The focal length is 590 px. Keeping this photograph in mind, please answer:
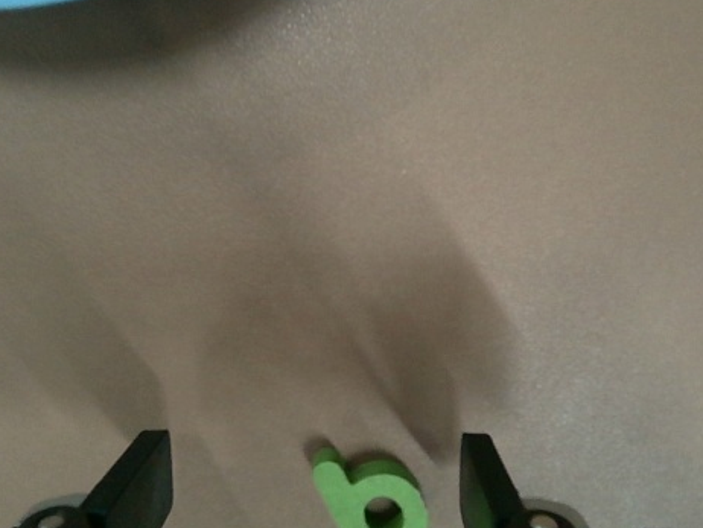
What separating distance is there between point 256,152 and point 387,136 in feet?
0.11

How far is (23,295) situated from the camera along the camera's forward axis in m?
0.16

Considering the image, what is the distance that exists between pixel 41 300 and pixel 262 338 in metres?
0.06

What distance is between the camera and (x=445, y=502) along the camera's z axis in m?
0.17

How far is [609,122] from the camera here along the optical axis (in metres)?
0.15

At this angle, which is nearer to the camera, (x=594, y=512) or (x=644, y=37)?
(x=644, y=37)

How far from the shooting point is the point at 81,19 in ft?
0.47

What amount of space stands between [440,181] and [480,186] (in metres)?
0.01

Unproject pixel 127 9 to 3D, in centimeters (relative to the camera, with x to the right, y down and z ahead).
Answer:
(-5.5, -6.3, 14.3)

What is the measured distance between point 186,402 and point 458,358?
7.5cm

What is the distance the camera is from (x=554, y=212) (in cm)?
15.1

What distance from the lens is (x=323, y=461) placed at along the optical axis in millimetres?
156

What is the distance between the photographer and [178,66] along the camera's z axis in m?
0.15

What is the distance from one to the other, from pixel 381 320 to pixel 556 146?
0.06m

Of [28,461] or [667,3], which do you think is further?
[28,461]

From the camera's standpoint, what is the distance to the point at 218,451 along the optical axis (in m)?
0.16

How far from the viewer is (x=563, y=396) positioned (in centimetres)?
15.9

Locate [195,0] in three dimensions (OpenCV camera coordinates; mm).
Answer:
(-38, -65, 143)

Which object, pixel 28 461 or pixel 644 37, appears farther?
pixel 28 461

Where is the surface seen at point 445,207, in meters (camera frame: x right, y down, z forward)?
(0.024, -0.015, 0.151)

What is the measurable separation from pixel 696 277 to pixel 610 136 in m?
0.04
